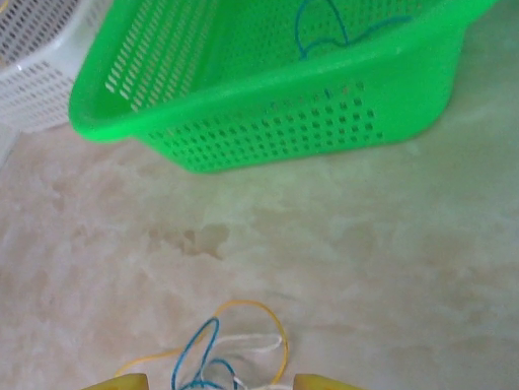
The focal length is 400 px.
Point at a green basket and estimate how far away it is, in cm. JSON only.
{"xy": [300, 117], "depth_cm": 21.4}
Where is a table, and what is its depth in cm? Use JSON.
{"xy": [371, 279], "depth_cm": 21.1}
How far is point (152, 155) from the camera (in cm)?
36.7
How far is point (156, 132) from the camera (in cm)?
25.0
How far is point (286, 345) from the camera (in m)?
0.216
